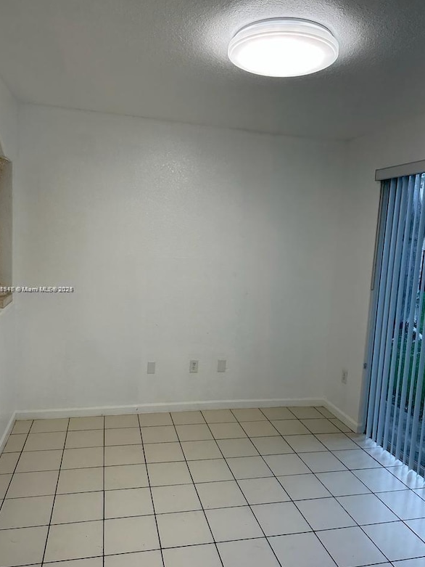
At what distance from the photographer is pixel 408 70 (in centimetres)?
226

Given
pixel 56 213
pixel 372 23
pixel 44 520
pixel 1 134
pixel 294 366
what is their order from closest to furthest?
pixel 372 23 → pixel 44 520 → pixel 1 134 → pixel 56 213 → pixel 294 366

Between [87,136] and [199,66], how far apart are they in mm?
1416

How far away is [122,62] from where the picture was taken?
237 centimetres

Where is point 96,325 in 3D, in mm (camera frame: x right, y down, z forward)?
(-947, 343, 3662)

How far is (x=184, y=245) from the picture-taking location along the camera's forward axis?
12.4ft

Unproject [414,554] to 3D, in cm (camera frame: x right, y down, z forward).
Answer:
(103, 138, 228)

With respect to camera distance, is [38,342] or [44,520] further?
[38,342]

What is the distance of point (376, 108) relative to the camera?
2.94 metres

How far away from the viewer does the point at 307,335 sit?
415 centimetres

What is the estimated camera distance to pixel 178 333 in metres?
3.85

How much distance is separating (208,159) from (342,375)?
2194 mm

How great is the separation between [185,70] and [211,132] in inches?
51.5

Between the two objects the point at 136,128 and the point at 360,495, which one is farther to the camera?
the point at 136,128

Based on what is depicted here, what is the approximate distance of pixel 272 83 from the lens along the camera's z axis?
2549 millimetres

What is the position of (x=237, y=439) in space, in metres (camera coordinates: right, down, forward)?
(0.19, 1.21, 3.47)

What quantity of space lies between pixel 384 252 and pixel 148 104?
2055mm

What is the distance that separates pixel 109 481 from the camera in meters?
2.78

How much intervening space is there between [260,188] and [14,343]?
2353 millimetres

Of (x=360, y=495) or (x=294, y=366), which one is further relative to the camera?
(x=294, y=366)

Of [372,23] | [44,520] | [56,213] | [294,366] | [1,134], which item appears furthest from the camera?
[294,366]

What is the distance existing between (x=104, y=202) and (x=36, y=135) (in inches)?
26.9

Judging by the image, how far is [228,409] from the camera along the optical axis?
4.03m
